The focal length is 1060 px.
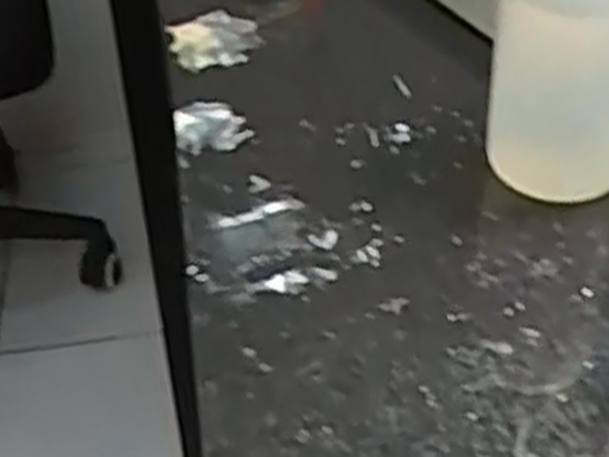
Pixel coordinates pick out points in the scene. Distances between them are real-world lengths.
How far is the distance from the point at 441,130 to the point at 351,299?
9.2cm

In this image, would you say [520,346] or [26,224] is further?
[26,224]

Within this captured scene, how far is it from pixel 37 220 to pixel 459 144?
114.5cm

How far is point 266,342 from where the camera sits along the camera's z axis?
0.302m

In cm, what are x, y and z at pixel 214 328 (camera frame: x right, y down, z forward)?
(-2.6, 2.9, 31.2)

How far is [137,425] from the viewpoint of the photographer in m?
1.382

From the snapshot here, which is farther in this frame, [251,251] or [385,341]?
[251,251]

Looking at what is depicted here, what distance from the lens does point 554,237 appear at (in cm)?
33.2

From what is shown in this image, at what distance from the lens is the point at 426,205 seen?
1.145 feet

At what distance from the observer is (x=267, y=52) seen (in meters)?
0.431

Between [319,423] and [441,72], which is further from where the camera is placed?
[441,72]

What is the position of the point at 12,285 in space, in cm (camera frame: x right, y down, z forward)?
(-38.7, 7.5, 142.4)

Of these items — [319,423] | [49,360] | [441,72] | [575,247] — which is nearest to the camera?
[319,423]

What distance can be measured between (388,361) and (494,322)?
1.36 inches

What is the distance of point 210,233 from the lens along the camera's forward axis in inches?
13.43

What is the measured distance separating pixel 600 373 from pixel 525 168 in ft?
0.279

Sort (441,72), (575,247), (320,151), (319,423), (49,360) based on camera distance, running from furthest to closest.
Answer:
(49,360) → (441,72) → (320,151) → (575,247) → (319,423)

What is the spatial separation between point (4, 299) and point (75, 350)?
118 mm

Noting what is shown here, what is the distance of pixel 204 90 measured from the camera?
411 mm

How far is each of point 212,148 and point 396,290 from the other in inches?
3.84

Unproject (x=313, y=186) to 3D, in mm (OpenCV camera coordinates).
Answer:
(3, -14, 356)

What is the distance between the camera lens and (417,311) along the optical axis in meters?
0.315

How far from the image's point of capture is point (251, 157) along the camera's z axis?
1.222 feet
